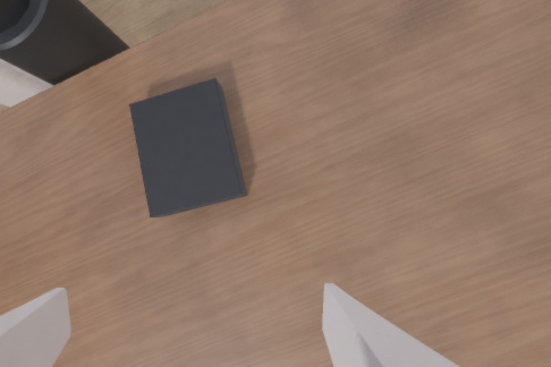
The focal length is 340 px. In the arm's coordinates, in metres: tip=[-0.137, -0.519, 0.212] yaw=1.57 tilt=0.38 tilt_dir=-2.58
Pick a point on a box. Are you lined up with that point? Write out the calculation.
Box: at (187, 150)
Spot straight below the gripper: (265, 251)
Gap right in the picture ≈ -0.051 m
Gap up in the picture ≈ 0.072 m
Picture right, in the arm's axes = (cos(yaw), sin(yaw)) = (cos(1.57), sin(1.57)) = (0.001, 1.000)
Picture up, in the arm's axes = (-sin(yaw), cos(yaw)) = (-1.000, 0.001)
Move = gap right * picture right + gap up * picture up = -0.051 * (0.001, 1.000) + 0.072 * (-1.000, 0.001) = (-0.072, -0.051) m
Goal = tip + move = (-0.137, -0.519) + (-0.072, -0.051) = (-0.209, -0.570) m
Length of the move = sqrt((-0.072)^2 + (-0.051)^2) = 0.088 m
Lined up (within 0.02 m)? 0.088 >= 0.02, so no
